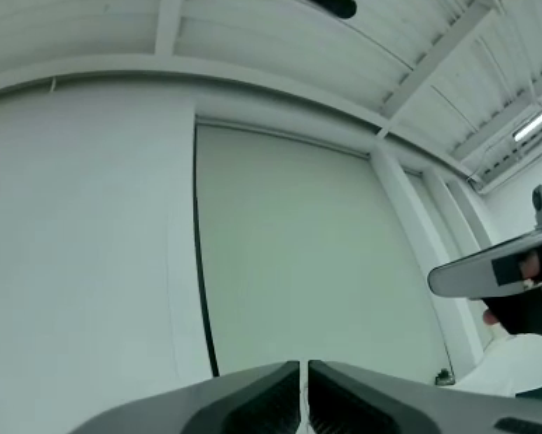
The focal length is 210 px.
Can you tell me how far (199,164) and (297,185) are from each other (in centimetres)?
60.4

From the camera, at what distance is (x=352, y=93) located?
1.82 meters

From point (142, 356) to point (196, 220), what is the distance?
61.5 centimetres

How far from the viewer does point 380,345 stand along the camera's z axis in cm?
90.0

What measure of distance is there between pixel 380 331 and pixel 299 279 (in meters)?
0.56

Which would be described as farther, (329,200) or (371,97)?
(371,97)

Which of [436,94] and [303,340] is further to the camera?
[436,94]

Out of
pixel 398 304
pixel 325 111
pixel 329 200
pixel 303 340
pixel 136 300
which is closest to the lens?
pixel 136 300

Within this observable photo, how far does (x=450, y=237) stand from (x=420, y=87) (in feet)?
5.46

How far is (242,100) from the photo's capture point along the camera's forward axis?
4.658 feet

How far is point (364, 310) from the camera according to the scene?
3.283 feet

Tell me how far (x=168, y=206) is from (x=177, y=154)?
308 millimetres

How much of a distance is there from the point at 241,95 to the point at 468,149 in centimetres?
354.6

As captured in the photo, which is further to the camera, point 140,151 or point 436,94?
point 436,94

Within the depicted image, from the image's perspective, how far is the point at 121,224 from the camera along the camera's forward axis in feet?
2.32

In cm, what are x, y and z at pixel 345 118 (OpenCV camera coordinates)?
(67.5, -96.9, 192.4)

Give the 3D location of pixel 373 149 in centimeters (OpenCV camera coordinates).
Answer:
(99.7, -71.8, 198.8)

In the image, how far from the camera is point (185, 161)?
98.2 centimetres

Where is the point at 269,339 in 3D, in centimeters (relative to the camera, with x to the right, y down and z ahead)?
(-1.7, 48.9, 76.1)

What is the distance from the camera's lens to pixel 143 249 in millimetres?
684

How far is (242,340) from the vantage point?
72.6cm

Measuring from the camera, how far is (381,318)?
1004 millimetres

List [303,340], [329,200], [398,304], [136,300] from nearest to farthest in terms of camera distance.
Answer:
[136,300] → [303,340] → [398,304] → [329,200]
